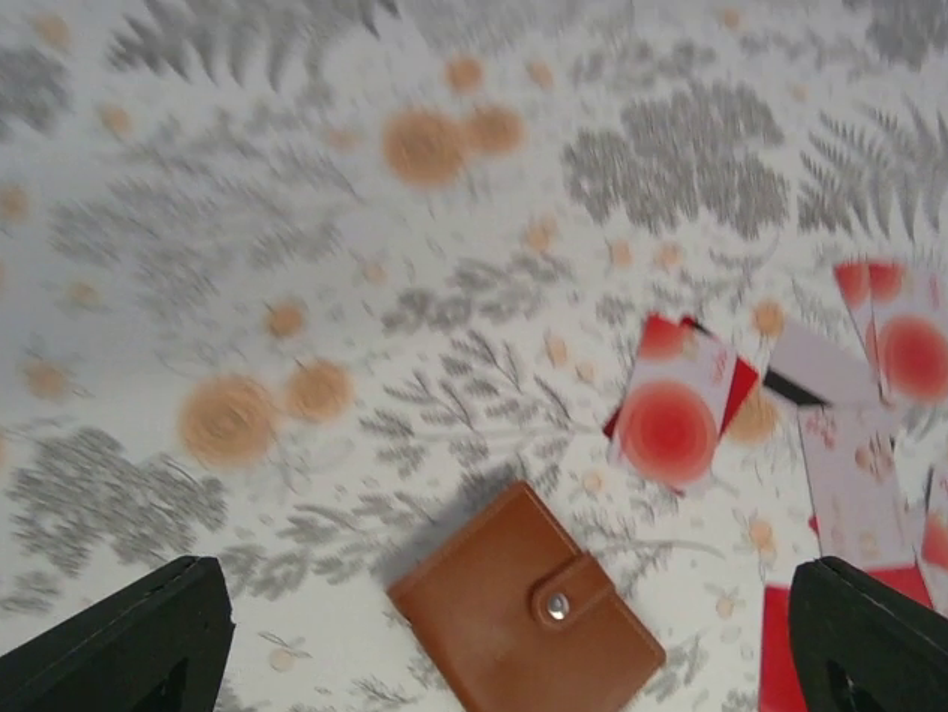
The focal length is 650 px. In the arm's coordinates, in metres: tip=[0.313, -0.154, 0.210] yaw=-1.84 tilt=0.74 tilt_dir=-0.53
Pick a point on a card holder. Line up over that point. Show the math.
Card holder: at (542, 651)
Spot straight below the gripper: (407, 559)
Offset right in the image ≈ 0.058 m
Offset up in the image ≈ -0.038 m
Image right, in the arm's axes = (cos(yaw), sin(yaw)) = (cos(-1.84), sin(-1.84)) = (-0.266, -0.964)
Image up, in the arm's axes = (-sin(yaw), cos(yaw)) = (0.964, -0.266)
Move = offset right · image right + offset up · image up = 0.058 · (-0.266, -0.964) + (-0.038) · (0.964, -0.266) = (-0.052, -0.046) m
Target = tip + move = (0.313, -0.154) + (-0.052, -0.046) = (0.261, -0.200) m
Distance to move = √((-0.052)² + (-0.046)²) = 0.069 m
Lined up before moving (within 0.02 m)? 0.069 ≥ 0.02, so no
